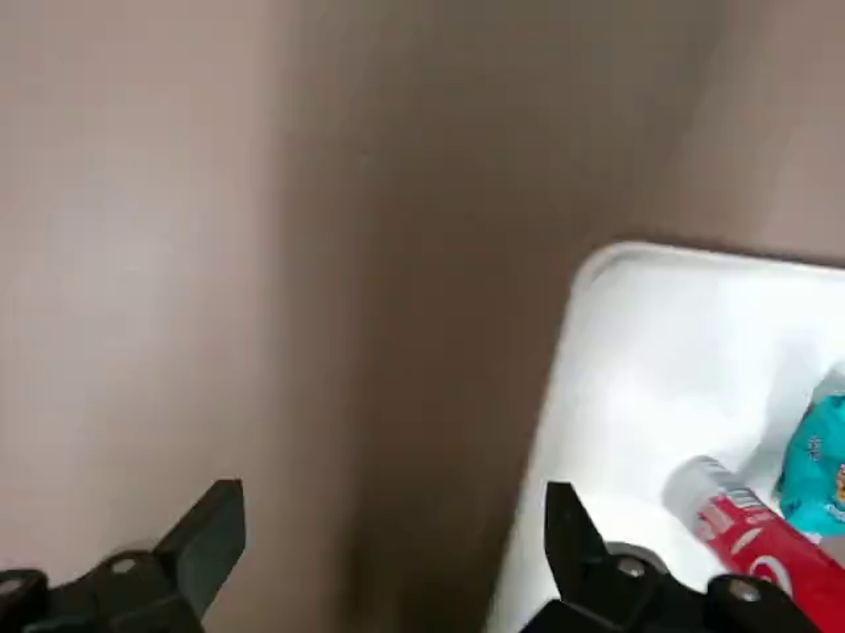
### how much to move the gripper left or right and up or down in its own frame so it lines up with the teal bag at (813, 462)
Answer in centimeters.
right by 27.0 cm, then down by 6.7 cm

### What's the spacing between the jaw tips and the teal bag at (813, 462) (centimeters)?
~33.5 cm

